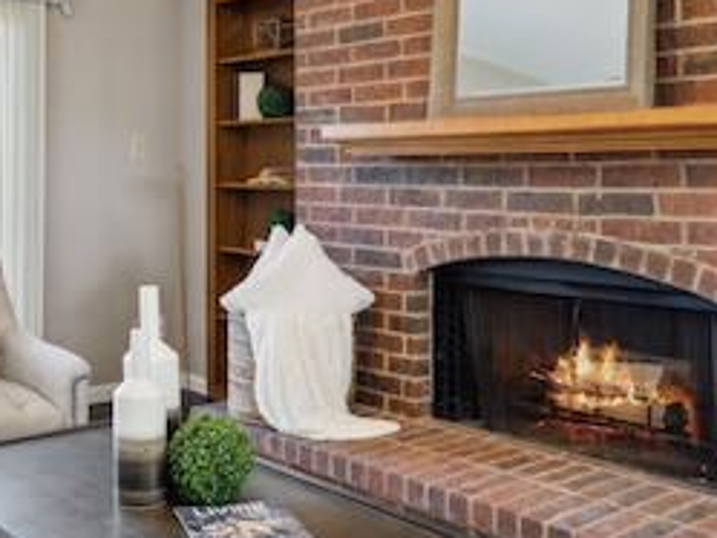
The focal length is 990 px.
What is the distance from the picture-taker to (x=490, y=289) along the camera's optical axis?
323 centimetres

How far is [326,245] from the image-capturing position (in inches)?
140

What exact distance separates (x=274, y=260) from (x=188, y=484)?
1322 mm

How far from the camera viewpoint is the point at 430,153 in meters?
3.10

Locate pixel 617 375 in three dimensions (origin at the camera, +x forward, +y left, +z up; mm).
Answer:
(2986, -718, -291)

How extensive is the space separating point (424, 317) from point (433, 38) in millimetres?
904

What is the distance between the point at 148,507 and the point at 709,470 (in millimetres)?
1516

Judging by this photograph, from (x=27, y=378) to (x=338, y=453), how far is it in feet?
3.58

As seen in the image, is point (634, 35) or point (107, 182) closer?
point (634, 35)

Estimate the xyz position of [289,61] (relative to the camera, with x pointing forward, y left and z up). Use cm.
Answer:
(466, 33, 99)

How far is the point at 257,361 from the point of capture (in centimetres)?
316

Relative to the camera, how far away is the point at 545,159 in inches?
114

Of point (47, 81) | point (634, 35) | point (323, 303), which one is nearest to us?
point (634, 35)

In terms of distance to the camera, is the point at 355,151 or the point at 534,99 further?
the point at 355,151

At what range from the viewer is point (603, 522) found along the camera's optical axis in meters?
2.45

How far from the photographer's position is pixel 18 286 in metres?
4.31

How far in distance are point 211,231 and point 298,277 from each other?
1744 millimetres

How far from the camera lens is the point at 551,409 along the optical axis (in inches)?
123

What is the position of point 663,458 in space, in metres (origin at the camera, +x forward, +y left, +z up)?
(2.88, -0.80, -0.50)

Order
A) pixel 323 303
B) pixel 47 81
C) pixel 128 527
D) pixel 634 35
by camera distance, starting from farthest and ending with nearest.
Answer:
pixel 47 81 → pixel 323 303 → pixel 634 35 → pixel 128 527

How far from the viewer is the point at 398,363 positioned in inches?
132

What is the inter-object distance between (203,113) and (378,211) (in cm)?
177

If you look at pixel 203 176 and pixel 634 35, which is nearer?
pixel 634 35
